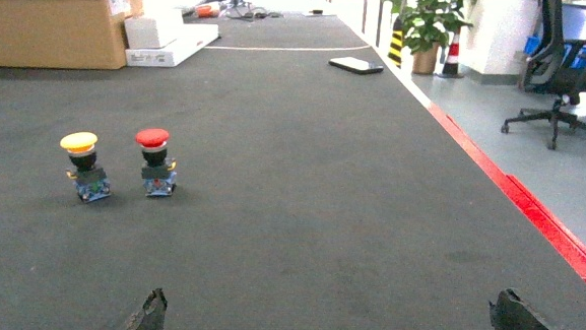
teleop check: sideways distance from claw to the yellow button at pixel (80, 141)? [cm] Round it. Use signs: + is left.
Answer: 25
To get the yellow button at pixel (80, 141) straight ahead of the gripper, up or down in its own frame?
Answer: down
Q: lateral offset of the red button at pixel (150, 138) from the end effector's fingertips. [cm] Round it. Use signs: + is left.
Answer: 18
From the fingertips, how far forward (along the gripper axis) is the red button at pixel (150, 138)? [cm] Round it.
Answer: 37
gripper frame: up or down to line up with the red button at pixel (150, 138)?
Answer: down
